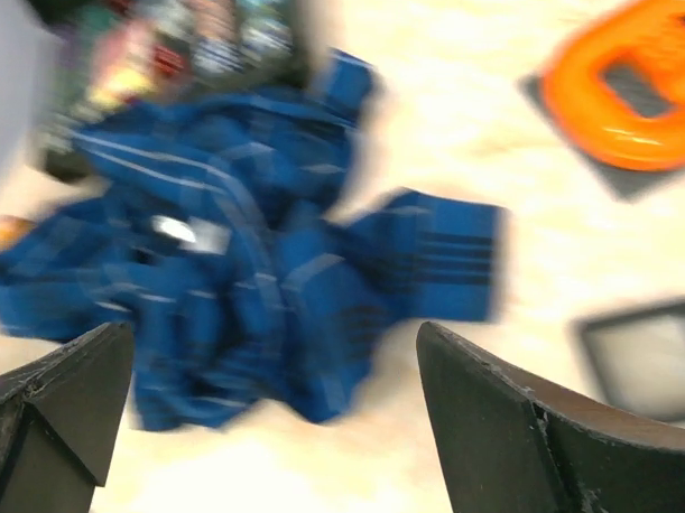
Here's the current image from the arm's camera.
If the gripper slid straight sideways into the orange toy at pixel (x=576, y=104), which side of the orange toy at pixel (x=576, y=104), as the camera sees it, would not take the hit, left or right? right
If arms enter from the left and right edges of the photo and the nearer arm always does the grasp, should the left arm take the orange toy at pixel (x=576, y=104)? no
